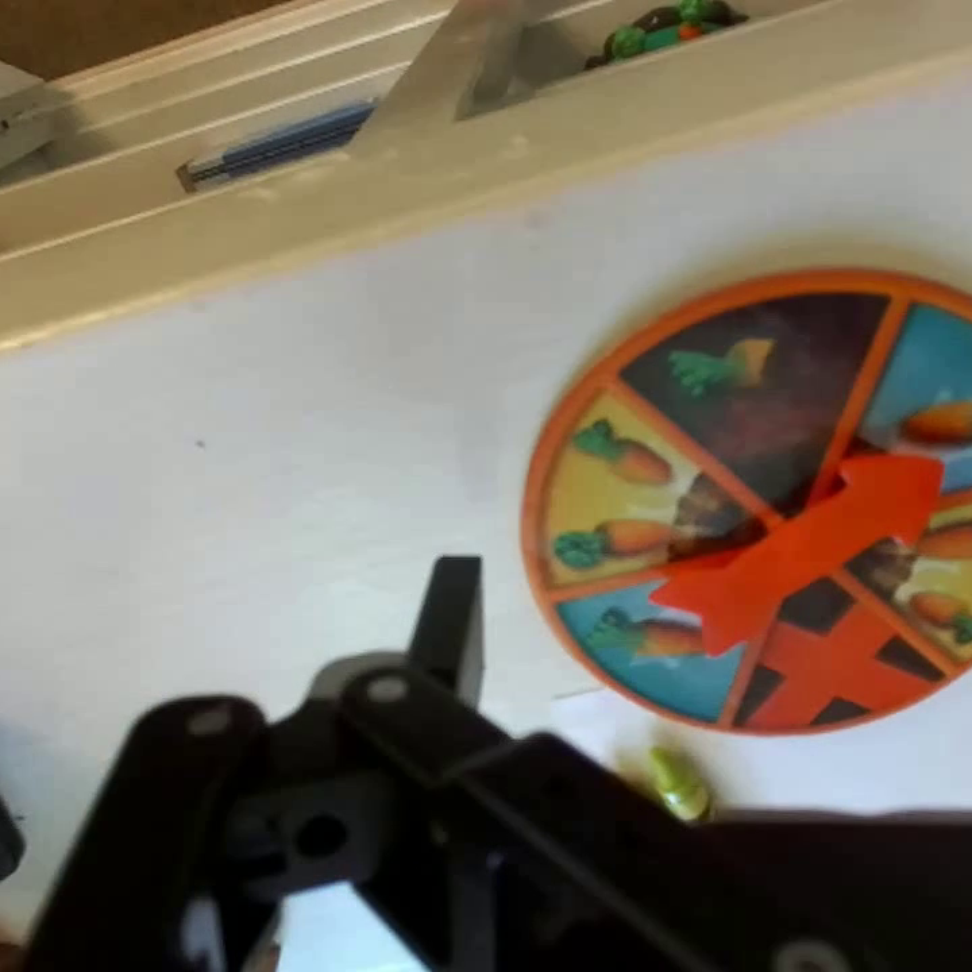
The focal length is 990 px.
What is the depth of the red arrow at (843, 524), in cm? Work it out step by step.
Real size ≈ 5.0 cm
Opposite edges: (697, 617), (940, 463)
Apparent size = √((940 − 697)² + (617 − 463)²) = 288 px
Distance from the camera = focal length × real size ÷ apparent size = 990 × 5.0 ÷ 288 = 17.2 cm
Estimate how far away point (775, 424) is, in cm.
16.1
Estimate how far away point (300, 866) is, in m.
0.113
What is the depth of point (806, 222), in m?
0.145
